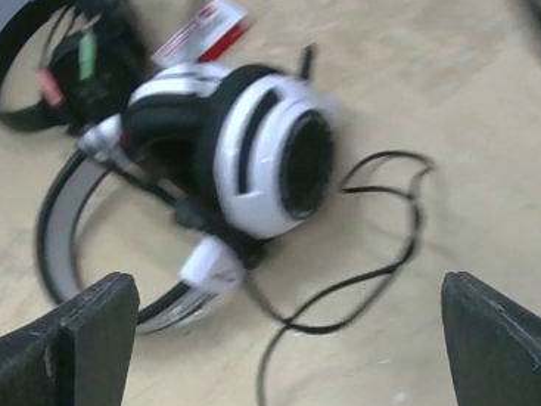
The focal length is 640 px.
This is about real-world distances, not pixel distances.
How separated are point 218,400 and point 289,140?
0.537 feet

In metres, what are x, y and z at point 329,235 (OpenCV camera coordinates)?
(0.039, 0.021, 0.416)

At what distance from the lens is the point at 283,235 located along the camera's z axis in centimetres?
42.6

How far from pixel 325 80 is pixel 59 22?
0.923 ft

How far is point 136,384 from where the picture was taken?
16.24 inches

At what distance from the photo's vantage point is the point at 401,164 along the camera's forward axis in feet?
1.383

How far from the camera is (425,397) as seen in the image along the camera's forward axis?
0.349 meters

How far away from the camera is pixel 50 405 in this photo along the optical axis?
0.321ft

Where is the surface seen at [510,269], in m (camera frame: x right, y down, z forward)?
(0.140, 0.039, 0.366)

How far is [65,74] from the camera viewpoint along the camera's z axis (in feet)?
1.533

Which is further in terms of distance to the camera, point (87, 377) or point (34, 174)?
point (34, 174)

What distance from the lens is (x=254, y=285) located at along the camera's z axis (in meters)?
0.416

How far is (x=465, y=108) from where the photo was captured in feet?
1.394

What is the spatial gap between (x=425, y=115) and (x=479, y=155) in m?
0.049

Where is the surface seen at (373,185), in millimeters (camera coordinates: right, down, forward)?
(68, -12, 421)

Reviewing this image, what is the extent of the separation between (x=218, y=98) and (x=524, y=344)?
0.288 metres

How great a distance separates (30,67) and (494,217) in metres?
0.430

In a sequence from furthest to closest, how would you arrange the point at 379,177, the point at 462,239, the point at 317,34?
1. the point at 317,34
2. the point at 379,177
3. the point at 462,239

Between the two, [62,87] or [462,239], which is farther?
[62,87]

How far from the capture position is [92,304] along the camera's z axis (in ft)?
0.395

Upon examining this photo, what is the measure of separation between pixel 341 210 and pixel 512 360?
12.66 inches

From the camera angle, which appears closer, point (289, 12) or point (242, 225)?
point (242, 225)

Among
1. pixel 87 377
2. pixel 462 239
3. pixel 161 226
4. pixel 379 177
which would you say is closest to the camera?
pixel 87 377
